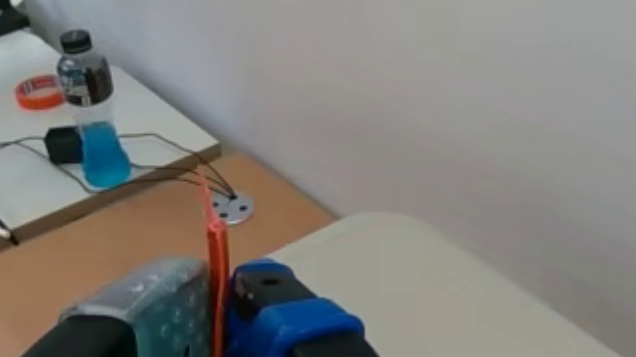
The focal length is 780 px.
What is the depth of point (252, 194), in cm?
112.2
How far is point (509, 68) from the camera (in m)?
0.721
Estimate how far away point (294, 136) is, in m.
1.083
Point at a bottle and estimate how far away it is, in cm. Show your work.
Location: (82, 70)
Edges: (72, 30), (115, 184)
Size in pixels = sqrt((115 - 72)^2 + (184 - 30)^2) = 160 px
Actual size ≈ 22.4 cm
Distance = focal length * actual size / size in pixels = 780 * 22.4 / 160 = 109.2 cm
